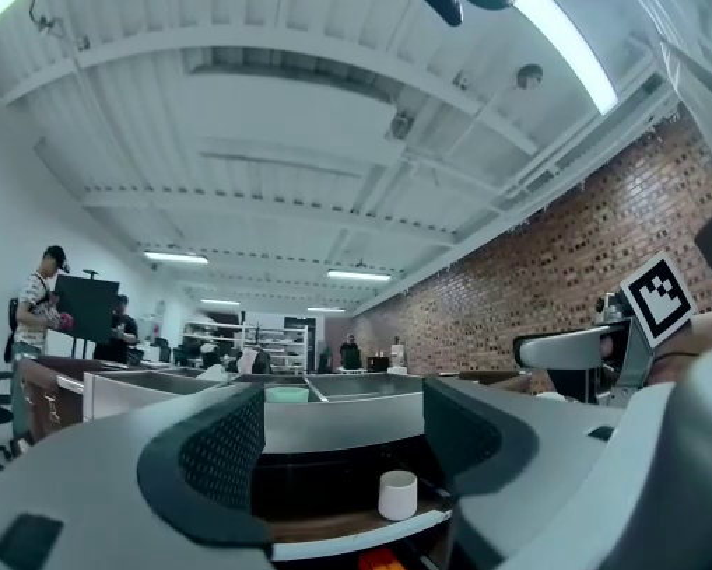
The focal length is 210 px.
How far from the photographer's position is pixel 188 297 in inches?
177.12

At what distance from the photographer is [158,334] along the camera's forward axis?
11.831 ft

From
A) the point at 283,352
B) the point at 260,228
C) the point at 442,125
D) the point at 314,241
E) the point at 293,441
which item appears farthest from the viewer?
the point at 283,352

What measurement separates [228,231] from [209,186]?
113.0 centimetres

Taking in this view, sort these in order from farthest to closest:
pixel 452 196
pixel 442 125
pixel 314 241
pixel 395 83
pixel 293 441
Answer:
pixel 314 241
pixel 452 196
pixel 442 125
pixel 395 83
pixel 293 441

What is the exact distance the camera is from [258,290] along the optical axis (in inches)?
181.72

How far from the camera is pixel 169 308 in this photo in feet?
13.128

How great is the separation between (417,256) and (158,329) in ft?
19.459

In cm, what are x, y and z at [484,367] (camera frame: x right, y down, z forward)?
(177.8, 115.1, 257.0)

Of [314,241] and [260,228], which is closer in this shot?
[260,228]

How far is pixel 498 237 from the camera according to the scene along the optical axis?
8.457 ft

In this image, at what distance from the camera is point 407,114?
57.31 inches

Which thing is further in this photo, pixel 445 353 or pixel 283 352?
pixel 283 352

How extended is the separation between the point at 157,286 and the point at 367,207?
489.6 cm

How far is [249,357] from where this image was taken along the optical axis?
8.780 feet

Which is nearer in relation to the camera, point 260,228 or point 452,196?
point 452,196

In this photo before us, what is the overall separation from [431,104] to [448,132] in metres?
0.353

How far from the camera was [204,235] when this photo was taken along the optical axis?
3.170 metres

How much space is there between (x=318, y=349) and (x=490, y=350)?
380.6 cm

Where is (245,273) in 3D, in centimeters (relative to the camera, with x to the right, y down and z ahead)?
(-251.9, -24.5, 445.4)

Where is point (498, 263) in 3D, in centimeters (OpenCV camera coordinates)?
(195.1, -27.5, 256.4)

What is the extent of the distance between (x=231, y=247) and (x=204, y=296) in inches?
64.79

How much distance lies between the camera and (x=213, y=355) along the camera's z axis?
15.055ft
